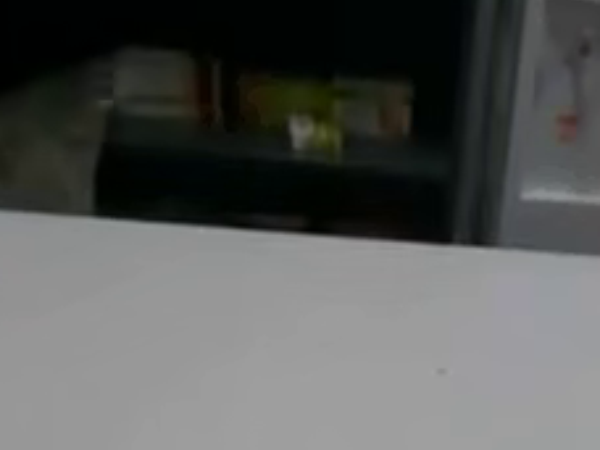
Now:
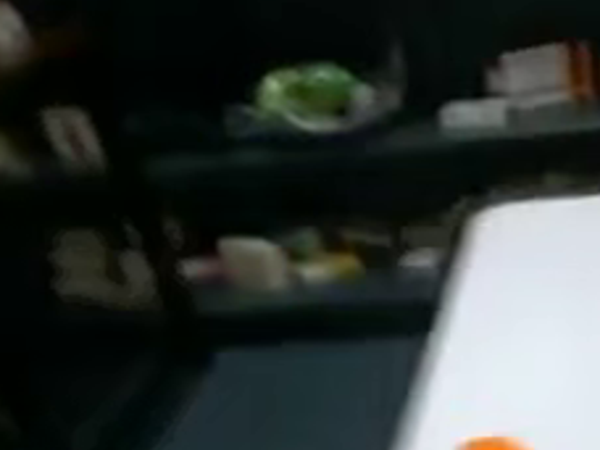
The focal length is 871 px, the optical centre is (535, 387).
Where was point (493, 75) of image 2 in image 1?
[102, 71]
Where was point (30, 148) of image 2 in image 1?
out of view
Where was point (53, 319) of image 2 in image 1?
out of view
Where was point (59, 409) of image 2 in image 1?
out of view
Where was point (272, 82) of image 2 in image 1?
out of view
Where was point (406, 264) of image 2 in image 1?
out of view
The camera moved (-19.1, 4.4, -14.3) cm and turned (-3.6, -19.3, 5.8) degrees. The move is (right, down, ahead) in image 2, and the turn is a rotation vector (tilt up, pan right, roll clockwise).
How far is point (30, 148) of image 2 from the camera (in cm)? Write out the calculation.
Same point in image 1: out of view, so can't triangulate
Depth: about 194.1 cm
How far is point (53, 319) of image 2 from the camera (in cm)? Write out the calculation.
Same point in image 1: out of view, so can't triangulate
Depth: about 204.8 cm
